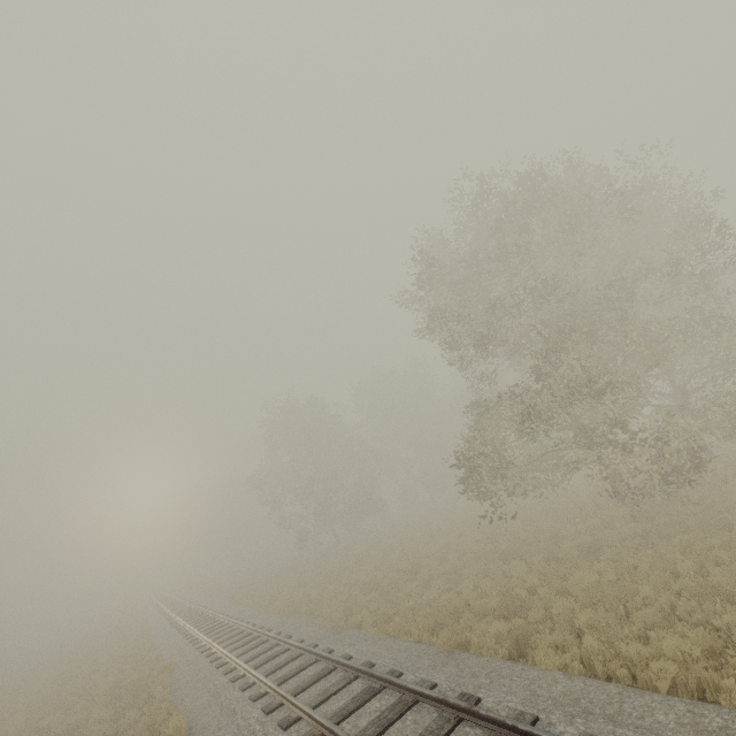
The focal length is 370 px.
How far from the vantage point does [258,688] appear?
10.6 metres

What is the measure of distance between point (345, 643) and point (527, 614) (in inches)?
229

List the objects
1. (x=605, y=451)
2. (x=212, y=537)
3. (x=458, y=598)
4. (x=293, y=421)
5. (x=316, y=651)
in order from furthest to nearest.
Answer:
(x=212, y=537) > (x=293, y=421) > (x=605, y=451) > (x=458, y=598) > (x=316, y=651)

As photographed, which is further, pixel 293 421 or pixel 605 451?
pixel 293 421

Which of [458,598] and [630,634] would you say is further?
[458,598]

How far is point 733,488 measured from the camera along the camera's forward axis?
44.3 feet

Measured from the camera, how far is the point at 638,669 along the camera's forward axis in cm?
634

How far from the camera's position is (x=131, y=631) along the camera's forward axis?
30281mm

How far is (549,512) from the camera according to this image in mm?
19859

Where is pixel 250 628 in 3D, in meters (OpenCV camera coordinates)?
(-5.39, 11.91, 16.83)

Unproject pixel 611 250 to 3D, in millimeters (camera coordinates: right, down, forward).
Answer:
(12021, -5826, 18188)

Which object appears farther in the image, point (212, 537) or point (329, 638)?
point (212, 537)

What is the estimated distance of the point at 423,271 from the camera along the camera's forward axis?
16.2m

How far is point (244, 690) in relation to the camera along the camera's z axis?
35.1ft

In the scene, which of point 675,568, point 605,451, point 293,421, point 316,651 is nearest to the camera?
point 675,568

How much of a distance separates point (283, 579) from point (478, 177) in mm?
30913

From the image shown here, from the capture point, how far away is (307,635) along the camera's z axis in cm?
1376
